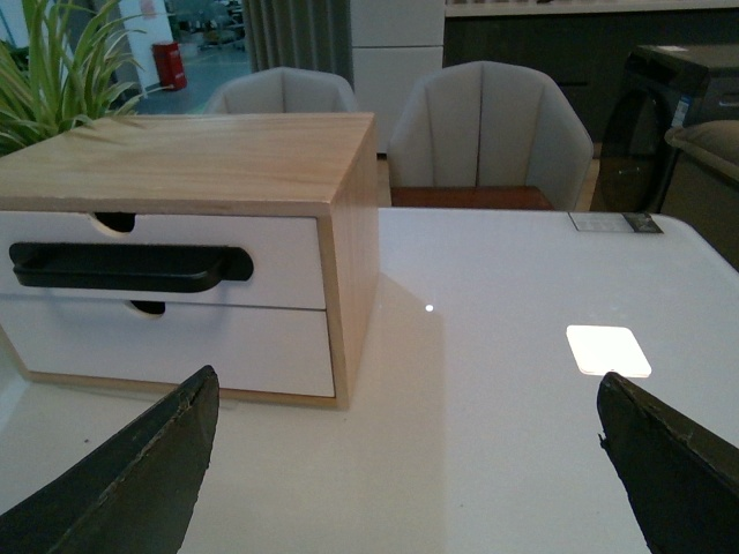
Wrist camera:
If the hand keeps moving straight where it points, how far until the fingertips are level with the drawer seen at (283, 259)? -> About 23.1 cm.
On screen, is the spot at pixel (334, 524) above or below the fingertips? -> Below.
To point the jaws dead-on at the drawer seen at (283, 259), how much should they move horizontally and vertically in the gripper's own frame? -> Left: 7.3 cm, down: 8.8 cm.
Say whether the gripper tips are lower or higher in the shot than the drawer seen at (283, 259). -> Lower.
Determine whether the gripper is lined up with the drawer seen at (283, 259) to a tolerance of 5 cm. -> no
